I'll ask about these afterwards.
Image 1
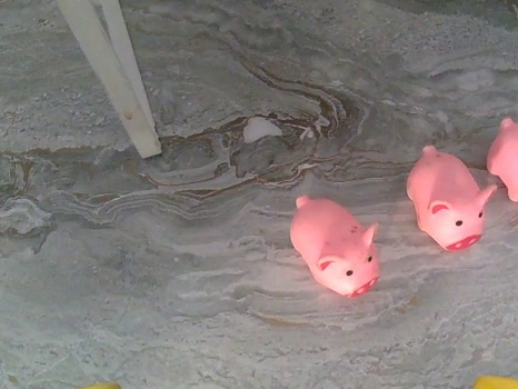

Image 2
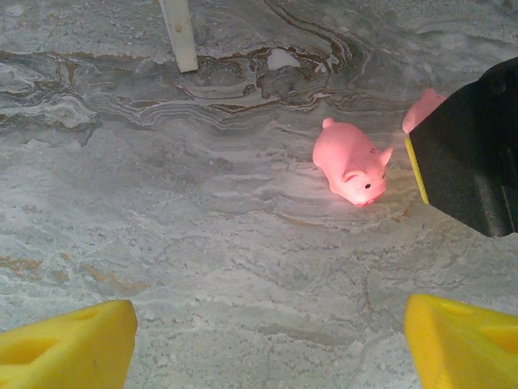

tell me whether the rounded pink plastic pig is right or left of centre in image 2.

Right

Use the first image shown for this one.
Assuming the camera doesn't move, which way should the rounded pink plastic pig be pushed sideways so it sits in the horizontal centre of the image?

Left

